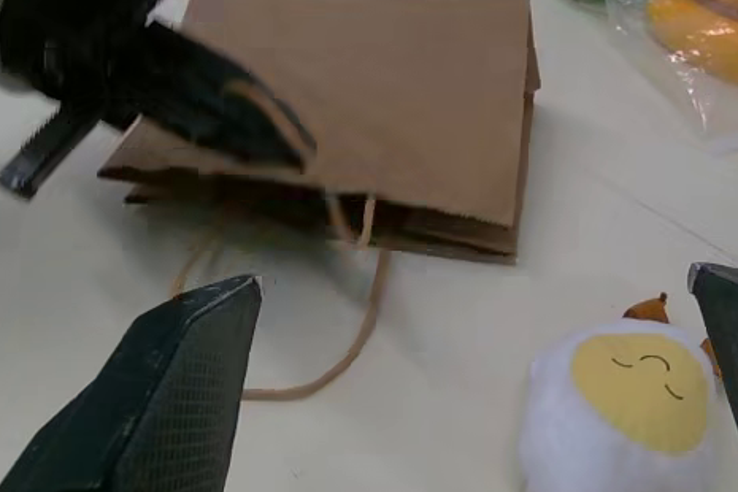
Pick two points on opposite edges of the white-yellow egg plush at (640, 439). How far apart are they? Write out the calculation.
Real size ≈ 5.8 cm
Edges: (521, 437), (710, 441)
Size in the image = √((710 − 521)² + (441 − 437)²) = 189 px
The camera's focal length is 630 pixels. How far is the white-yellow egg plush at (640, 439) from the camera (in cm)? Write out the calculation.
Distance from the camera = focal length × real size / size in the image = 630 × 5.8 / 189 = 19.3 cm
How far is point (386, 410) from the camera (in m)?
0.242
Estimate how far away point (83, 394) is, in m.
0.066
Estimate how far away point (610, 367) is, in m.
0.204
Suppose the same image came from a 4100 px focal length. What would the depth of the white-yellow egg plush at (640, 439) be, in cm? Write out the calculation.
Distance from the camera = focal length × real size / size in the image = 4100 × 5.8 / 189 = 125.8 cm
